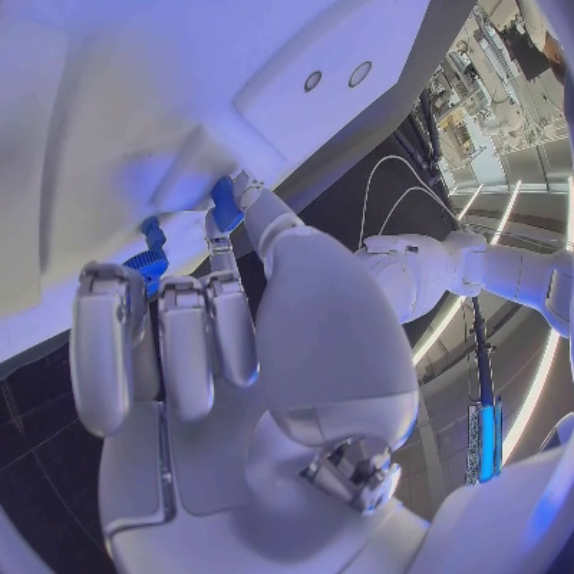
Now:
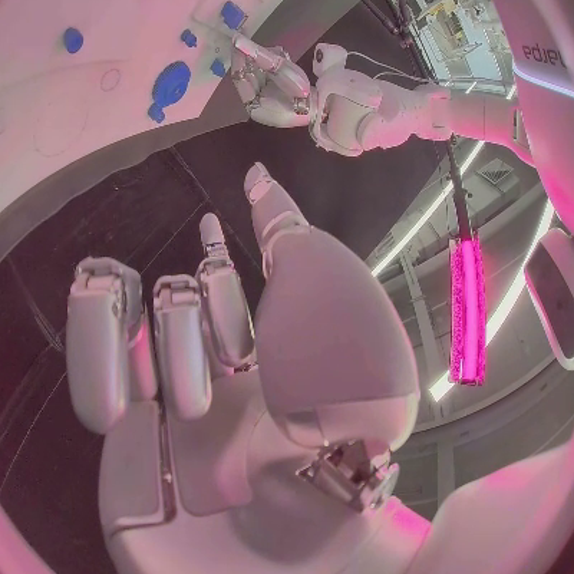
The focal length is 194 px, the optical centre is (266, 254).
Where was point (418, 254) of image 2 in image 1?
[425, 371]
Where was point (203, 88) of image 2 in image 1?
[196, 253]
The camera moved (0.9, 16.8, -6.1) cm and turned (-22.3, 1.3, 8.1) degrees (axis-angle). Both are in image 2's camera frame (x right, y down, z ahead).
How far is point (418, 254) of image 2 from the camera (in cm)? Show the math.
Match in image 1: (425, 371)
Lens distortion: too large to triangulate
Depth by eye ~ 276.3 cm
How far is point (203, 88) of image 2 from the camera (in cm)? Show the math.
Match in image 1: (196, 253)
Lens distortion: too large to triangulate
Depth by eye ~ 30.8 cm
